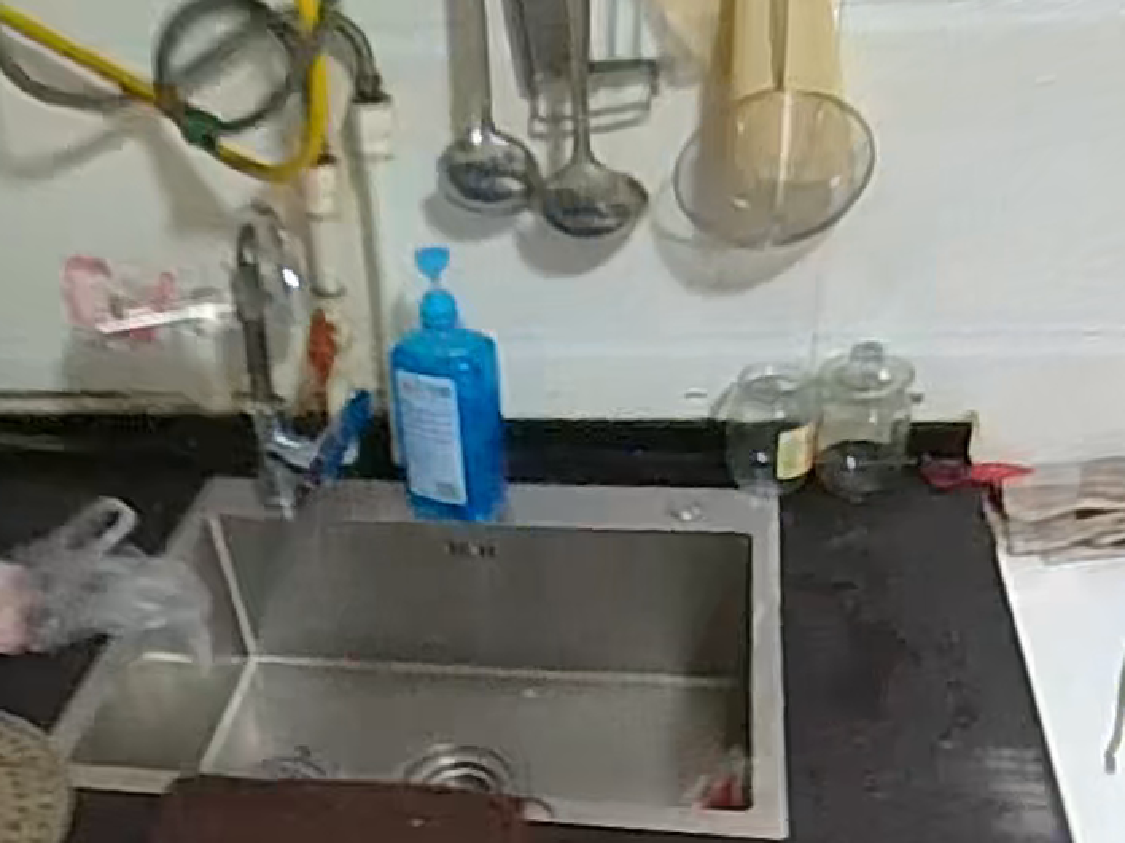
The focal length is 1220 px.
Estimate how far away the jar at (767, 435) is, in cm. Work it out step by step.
Edge pixels: (778, 363), (778, 491)
Real span ~ 12.6 cm
Span in the image = 491 - 363 = 128 px
Distance = focal length * real span / span in the image = 1220 * 12.6 / 128 = 120.1 cm
